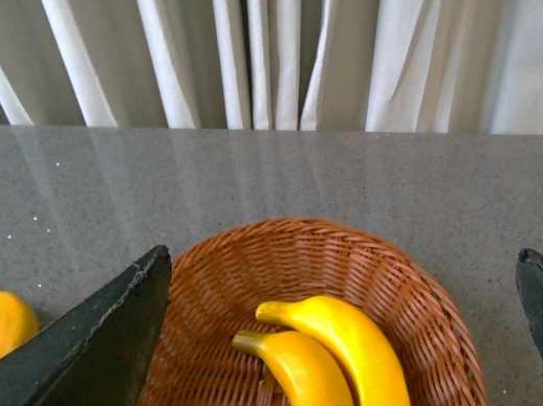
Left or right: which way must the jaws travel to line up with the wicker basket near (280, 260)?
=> Left.
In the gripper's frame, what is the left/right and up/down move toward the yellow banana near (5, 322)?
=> Left by 24.0 centimeters; down by 19.2 centimeters.
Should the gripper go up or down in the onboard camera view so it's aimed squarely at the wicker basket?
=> Down.
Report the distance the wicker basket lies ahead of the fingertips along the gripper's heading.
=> 19.8 centimeters.
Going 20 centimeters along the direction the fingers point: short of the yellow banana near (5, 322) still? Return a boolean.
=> False
